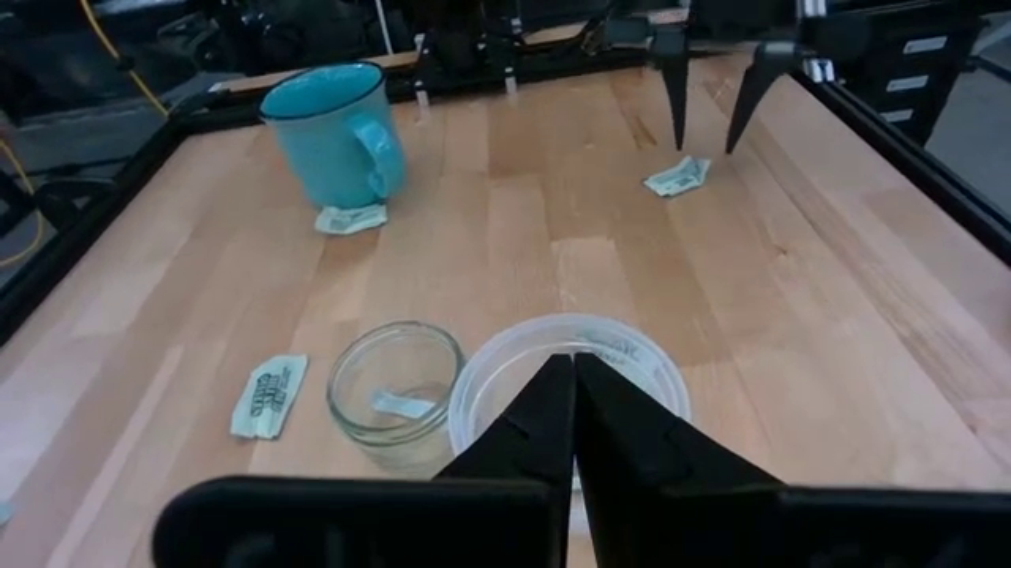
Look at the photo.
- Would cropping away the right half of this picture keep the teal ceramic mug in view?
(1) no
(2) yes
- (2) yes
- Scanning the photo from top to bottom, which of the jar or the teal ceramic mug would you reach last?
(1) the jar
(2) the teal ceramic mug
- (1) the jar
- To protect a centred gripper from the teal ceramic mug, on which side should a bumper pad go, left or right?
(1) right
(2) left
- (2) left
